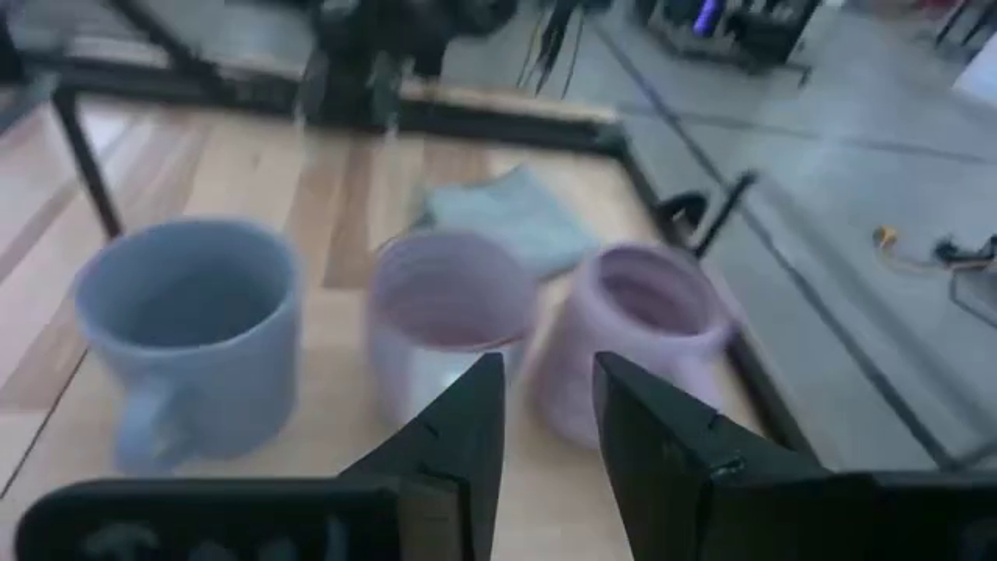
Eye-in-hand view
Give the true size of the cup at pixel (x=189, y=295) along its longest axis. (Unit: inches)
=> 4 in.
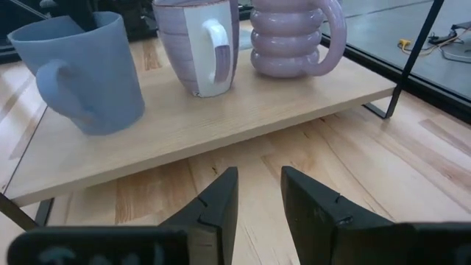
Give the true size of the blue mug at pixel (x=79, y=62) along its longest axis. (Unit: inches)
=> 5 in.
